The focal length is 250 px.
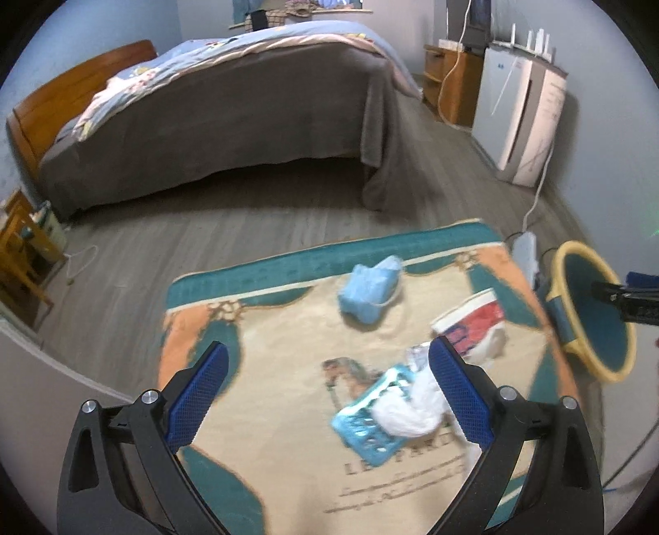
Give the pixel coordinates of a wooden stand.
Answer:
[21, 255]

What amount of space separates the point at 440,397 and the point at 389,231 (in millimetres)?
547

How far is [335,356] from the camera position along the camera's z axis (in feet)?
0.876

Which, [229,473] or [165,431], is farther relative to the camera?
[229,473]

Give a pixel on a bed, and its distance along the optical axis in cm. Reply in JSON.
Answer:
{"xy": [231, 107], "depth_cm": 57.8}

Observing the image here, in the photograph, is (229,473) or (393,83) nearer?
(229,473)

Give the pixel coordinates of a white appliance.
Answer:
(523, 119)

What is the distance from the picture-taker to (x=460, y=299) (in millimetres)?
293

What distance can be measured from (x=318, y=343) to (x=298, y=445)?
11.7 centimetres

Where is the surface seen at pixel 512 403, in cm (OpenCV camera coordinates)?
(5.7, 4.1, 5.6)

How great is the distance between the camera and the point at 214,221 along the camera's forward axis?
2.522ft

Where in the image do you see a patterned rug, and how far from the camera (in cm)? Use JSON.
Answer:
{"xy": [288, 412], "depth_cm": 23.1}

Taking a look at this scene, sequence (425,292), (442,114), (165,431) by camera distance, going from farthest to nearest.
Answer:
(442,114), (425,292), (165,431)

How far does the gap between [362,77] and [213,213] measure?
2.075 ft

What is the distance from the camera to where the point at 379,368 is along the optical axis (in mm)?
256

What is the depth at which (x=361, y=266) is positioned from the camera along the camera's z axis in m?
0.295

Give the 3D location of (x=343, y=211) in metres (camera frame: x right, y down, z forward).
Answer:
(0.040, -0.182, 0.755)

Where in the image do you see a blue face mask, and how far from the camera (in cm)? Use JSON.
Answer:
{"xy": [369, 292], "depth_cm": 27.5}

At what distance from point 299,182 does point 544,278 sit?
0.886m

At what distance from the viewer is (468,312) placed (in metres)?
0.264

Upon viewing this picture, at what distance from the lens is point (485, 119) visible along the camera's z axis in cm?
86.7

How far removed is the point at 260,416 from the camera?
0.227 meters
